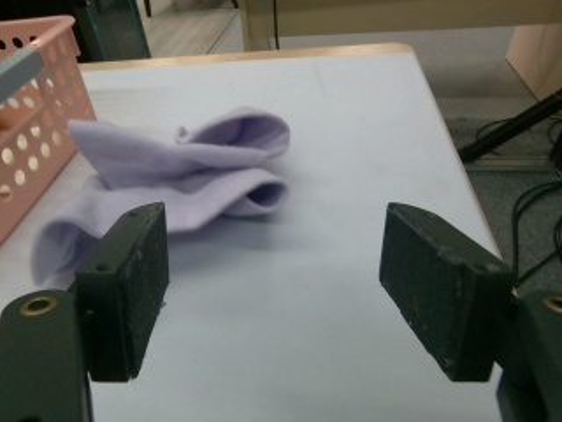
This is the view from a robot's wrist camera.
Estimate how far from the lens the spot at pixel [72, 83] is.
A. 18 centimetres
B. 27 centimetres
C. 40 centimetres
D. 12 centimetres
B
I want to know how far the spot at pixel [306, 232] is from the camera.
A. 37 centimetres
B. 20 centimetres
B
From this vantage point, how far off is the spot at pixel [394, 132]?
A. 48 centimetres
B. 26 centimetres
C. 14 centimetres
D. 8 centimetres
B
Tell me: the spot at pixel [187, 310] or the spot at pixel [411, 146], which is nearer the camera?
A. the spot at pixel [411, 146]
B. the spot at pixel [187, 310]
B
